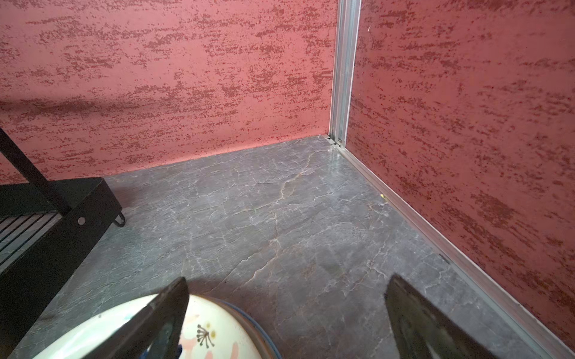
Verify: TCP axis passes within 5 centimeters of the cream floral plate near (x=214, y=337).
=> No.
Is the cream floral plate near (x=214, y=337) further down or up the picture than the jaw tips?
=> In the picture, the cream floral plate near (x=214, y=337) appears further down.
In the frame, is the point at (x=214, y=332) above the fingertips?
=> No.
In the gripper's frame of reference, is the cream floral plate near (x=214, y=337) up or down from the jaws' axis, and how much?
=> Shift 3.6 inches down.
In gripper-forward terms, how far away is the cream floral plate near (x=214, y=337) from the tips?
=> About 1.1 inches along the axis.
